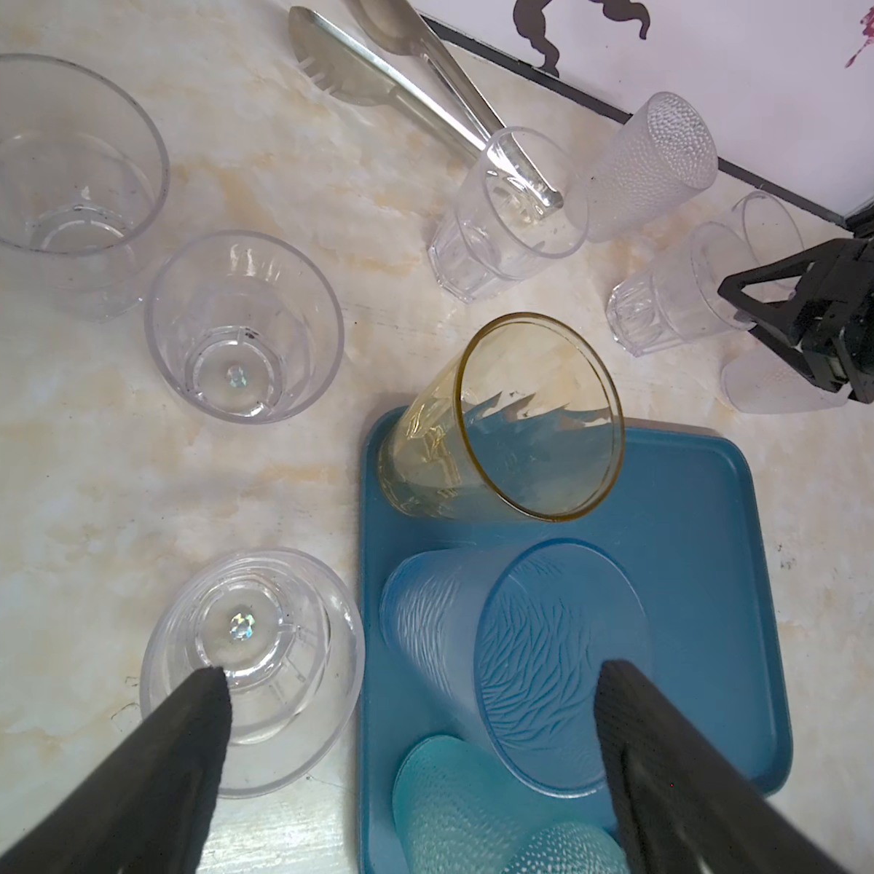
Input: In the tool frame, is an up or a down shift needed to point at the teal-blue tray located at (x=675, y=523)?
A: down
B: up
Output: A
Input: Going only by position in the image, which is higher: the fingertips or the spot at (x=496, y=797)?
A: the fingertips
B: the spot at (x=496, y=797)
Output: A
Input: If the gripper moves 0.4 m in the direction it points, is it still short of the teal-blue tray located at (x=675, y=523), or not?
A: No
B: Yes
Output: A
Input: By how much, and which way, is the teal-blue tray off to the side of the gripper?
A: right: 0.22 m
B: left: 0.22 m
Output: A
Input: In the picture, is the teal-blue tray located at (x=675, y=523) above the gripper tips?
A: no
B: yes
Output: B
